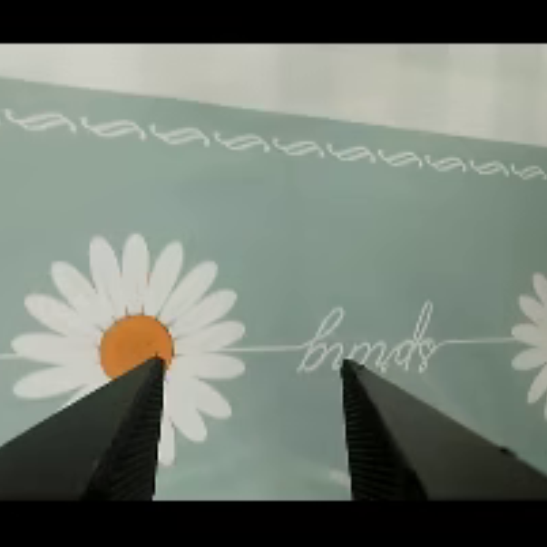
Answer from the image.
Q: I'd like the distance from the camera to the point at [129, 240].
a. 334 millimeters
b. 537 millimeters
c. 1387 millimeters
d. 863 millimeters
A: a
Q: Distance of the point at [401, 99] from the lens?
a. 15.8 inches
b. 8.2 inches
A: a
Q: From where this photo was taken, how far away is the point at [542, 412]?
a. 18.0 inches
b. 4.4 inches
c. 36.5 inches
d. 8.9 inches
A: a
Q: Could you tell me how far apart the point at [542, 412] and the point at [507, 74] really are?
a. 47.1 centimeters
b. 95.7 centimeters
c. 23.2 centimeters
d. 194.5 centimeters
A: c
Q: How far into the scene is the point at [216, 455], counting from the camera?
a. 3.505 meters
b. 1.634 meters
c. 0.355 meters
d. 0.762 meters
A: c
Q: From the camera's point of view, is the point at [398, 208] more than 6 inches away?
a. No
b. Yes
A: b
